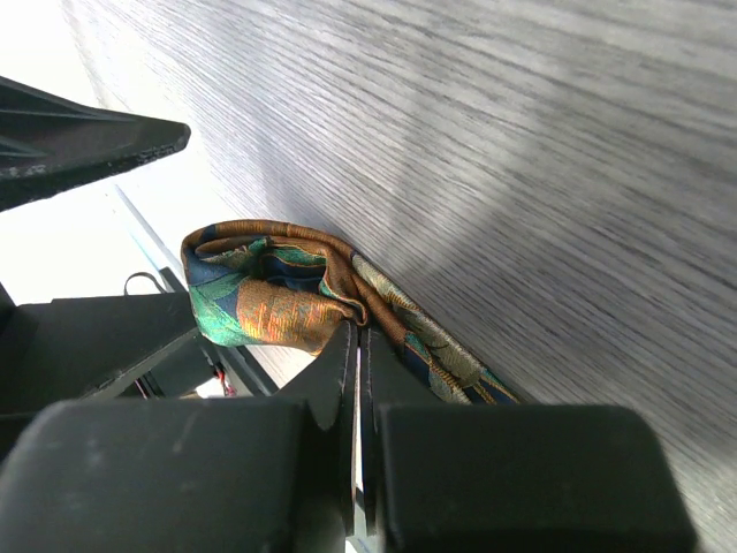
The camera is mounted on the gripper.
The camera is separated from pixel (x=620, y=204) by 7 cm.
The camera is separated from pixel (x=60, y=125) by 12 cm.
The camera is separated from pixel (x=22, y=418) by 14 cm.
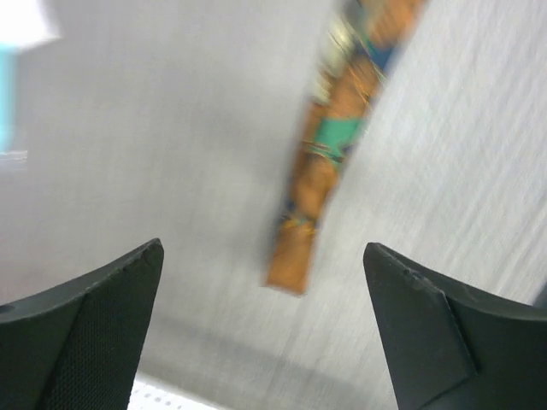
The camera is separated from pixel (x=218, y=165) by 24 cm.
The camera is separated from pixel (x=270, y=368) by 29 cm.
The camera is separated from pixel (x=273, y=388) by 29 cm.
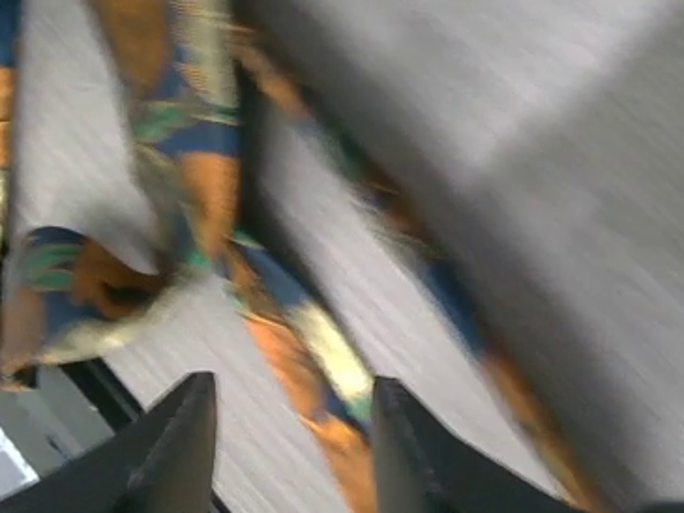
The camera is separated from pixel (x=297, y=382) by 25 cm.
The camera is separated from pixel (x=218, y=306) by 27 cm.
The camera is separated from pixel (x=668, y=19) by 15 cm.
